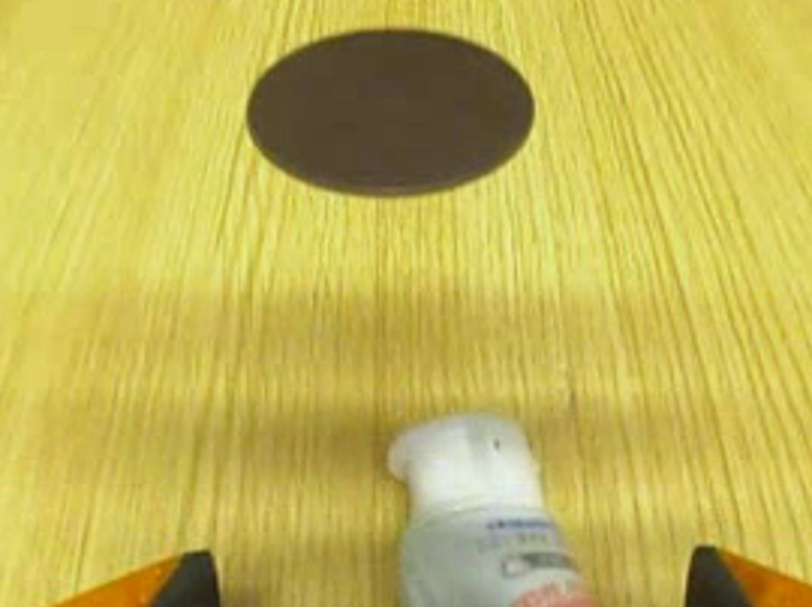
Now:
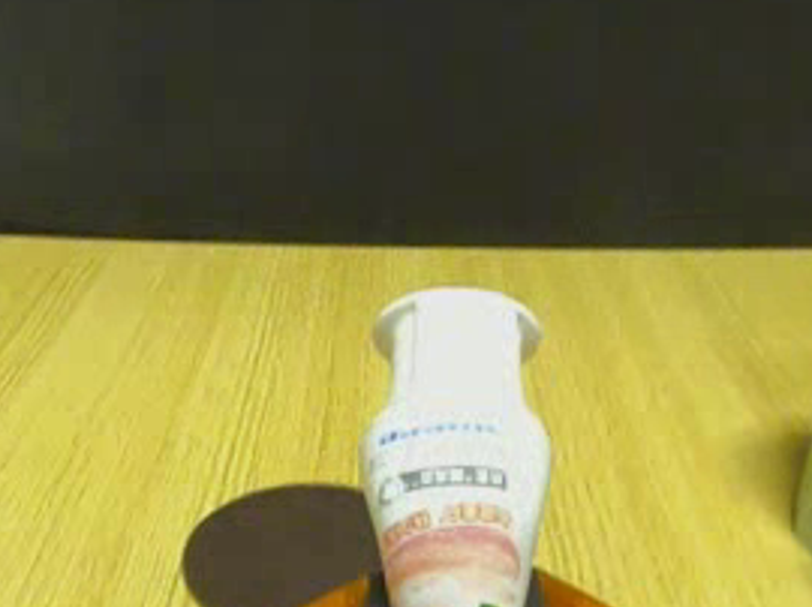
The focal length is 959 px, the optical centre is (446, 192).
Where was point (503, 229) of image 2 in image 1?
out of view
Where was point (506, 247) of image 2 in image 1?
out of view
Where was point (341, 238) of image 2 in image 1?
out of view
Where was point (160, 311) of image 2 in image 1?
out of view
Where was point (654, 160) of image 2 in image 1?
out of view
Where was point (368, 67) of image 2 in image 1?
out of view
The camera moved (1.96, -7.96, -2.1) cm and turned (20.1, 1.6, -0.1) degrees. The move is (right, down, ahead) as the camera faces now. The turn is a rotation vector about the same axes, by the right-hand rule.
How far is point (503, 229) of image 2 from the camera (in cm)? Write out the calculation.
In image 1: out of view, so can't triangulate
Depth by eye ~ 65.1 cm
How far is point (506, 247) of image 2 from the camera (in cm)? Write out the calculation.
In image 1: out of view, so can't triangulate
Depth by eye ~ 65.6 cm
